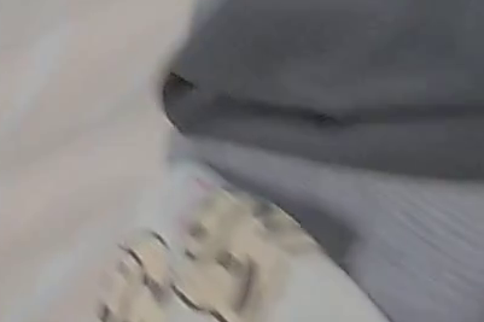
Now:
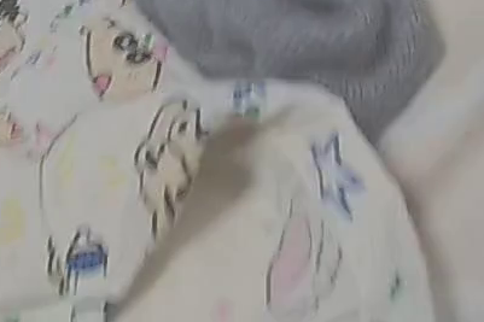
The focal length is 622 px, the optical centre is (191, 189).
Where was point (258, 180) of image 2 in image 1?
out of view
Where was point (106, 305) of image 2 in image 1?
out of view
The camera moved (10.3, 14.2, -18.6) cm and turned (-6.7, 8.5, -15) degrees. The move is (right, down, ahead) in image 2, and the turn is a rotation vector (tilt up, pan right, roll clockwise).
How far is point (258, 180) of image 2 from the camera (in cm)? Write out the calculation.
Same point in image 1: out of view, so can't triangulate
Depth ~ 23.2 cm
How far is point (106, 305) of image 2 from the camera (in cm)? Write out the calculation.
Same point in image 1: out of view, so can't triangulate
Depth ~ 23.2 cm
